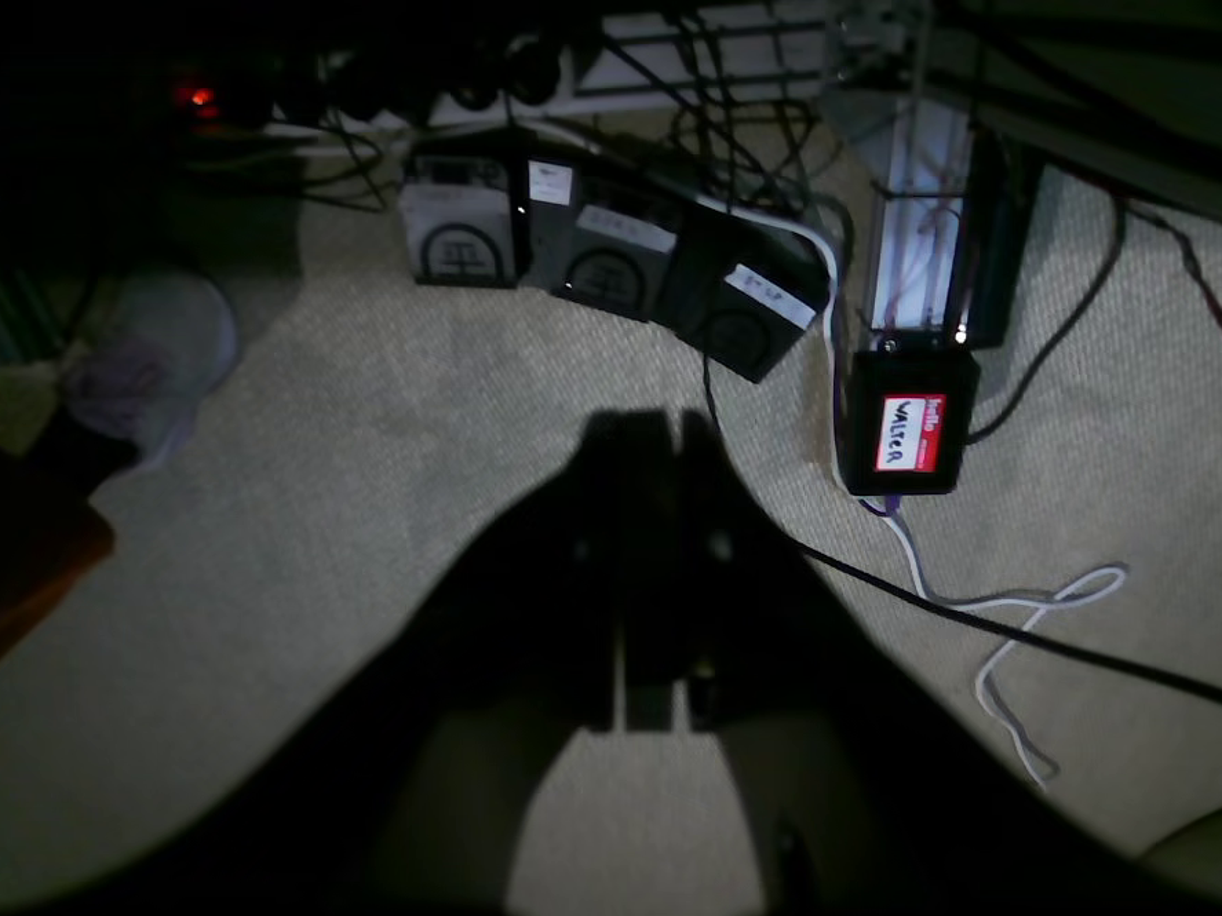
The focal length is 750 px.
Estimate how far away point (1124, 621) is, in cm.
86.6
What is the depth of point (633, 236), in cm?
66.6
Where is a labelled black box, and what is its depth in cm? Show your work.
Location: (908, 426)
Edges: (845, 422), (970, 422)
Span in pixels = 970 - 845 = 125 px
Physical span ~ 11.0 cm
Distance = focal length * physical span / span in pixels = 750 * 11.0 / 125 = 66.0 cm
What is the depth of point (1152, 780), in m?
1.00
